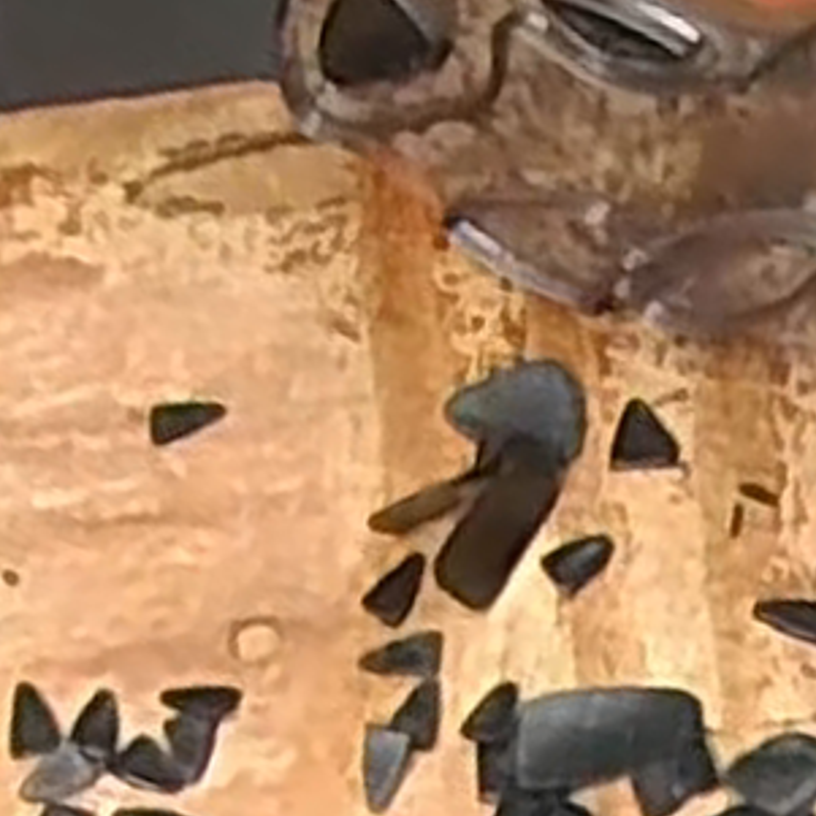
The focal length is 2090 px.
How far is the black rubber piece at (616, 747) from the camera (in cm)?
42.4
